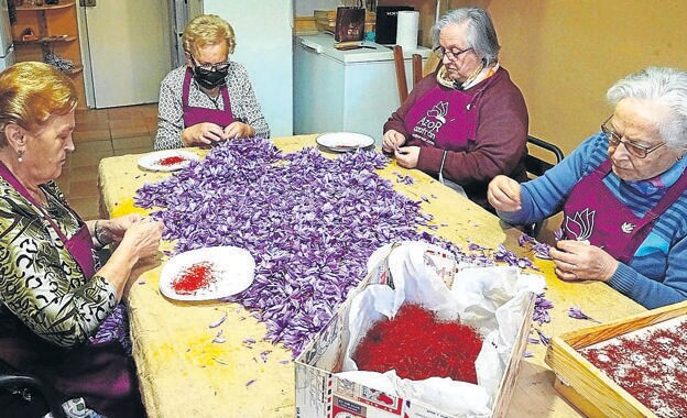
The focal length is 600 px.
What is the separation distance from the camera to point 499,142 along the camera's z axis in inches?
93.7

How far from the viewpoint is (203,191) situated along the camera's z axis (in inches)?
79.2

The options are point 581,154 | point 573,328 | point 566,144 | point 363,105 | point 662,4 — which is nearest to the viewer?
point 573,328

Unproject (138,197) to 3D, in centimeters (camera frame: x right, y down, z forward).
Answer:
(-70, -4, 204)

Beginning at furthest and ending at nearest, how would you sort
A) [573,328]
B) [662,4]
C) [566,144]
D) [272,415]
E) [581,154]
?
1. [566,144]
2. [662,4]
3. [581,154]
4. [573,328]
5. [272,415]

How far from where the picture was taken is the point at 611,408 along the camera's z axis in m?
1.05

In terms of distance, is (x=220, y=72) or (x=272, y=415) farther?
(x=220, y=72)

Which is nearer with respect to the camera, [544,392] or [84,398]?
[544,392]

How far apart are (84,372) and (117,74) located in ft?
18.4

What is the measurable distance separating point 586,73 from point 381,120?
1.41 m

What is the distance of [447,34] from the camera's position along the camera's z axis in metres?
2.48

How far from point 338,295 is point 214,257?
1.30ft

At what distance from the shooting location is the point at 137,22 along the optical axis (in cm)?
638

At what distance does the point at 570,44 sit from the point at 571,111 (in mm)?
337

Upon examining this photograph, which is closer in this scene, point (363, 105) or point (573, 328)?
point (573, 328)

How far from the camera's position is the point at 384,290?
120 cm

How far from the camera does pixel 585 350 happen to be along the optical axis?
1187mm

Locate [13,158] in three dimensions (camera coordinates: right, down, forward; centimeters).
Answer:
(-81, -12, 147)

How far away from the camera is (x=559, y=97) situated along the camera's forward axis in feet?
10.4

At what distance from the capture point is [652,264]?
5.40 ft

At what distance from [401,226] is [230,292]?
59cm

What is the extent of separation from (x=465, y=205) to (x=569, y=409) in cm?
100

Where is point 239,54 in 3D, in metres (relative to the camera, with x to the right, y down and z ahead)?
(-0.68, -1.01, 3.93)
